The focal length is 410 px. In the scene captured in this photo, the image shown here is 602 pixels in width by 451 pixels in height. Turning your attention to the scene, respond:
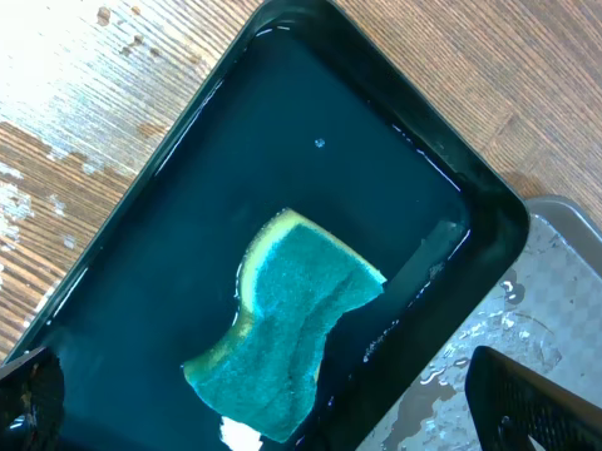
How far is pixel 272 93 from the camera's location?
0.205m

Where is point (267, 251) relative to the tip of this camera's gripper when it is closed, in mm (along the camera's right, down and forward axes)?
(-7, -21, 105)

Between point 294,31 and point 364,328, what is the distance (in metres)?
0.174

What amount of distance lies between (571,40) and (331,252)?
0.196 meters

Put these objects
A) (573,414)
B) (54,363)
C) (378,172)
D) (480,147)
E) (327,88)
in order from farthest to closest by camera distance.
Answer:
1. (480,147)
2. (378,172)
3. (327,88)
4. (54,363)
5. (573,414)

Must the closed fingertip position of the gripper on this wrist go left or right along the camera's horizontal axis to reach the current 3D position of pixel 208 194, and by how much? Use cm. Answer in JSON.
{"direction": "left", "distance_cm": 3.9}

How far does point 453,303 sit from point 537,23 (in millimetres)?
169

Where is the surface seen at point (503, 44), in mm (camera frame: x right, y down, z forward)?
(115, -104, 242)

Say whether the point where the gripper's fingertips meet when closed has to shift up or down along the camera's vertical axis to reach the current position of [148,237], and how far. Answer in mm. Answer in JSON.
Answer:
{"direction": "up", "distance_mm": 28}

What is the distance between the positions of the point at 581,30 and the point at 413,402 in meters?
0.258

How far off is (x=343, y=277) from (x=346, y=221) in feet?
0.124

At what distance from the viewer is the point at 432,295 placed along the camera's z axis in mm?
254

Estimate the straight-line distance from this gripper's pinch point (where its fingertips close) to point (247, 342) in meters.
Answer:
0.119

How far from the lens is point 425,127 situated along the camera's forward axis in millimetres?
209

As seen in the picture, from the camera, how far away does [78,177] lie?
19.0 centimetres

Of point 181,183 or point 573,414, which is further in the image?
point 181,183

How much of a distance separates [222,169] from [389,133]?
0.306 ft

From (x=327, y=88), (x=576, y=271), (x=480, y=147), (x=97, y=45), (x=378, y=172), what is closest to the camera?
(x=97, y=45)

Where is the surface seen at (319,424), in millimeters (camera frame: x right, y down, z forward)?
(11, 127, 261)

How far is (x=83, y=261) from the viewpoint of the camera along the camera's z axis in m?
0.199

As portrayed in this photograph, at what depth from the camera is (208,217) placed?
0.212m

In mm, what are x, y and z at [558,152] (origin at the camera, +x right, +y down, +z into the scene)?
(164, -47, 274)

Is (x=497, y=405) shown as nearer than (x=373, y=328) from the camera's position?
Yes

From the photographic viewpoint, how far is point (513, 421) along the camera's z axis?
82 mm

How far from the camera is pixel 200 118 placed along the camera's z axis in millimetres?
198

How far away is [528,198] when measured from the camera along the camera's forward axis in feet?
0.908

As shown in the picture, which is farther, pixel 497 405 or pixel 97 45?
pixel 97 45
